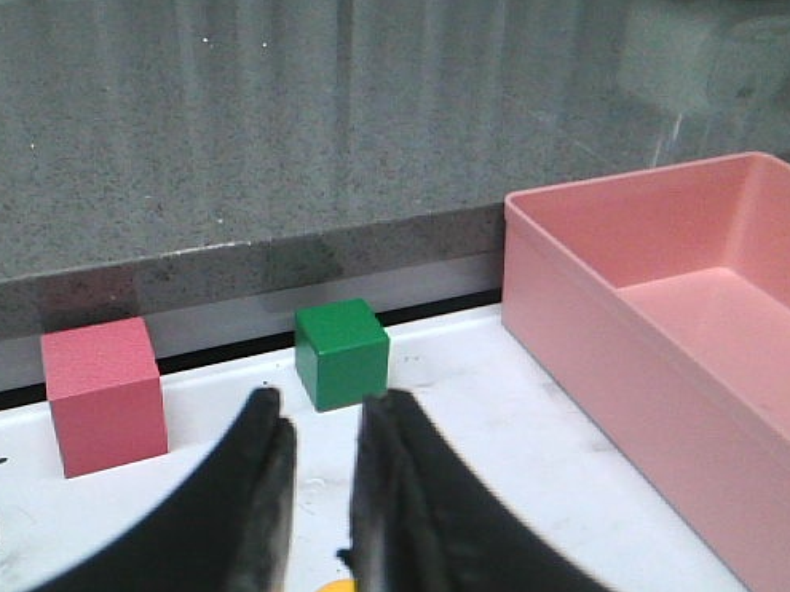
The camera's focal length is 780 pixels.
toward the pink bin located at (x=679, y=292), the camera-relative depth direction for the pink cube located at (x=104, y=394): farther
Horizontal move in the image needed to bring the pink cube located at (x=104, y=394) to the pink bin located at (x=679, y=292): right.
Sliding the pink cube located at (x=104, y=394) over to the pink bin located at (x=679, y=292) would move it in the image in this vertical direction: up.
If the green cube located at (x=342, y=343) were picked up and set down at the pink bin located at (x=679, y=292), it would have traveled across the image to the right.
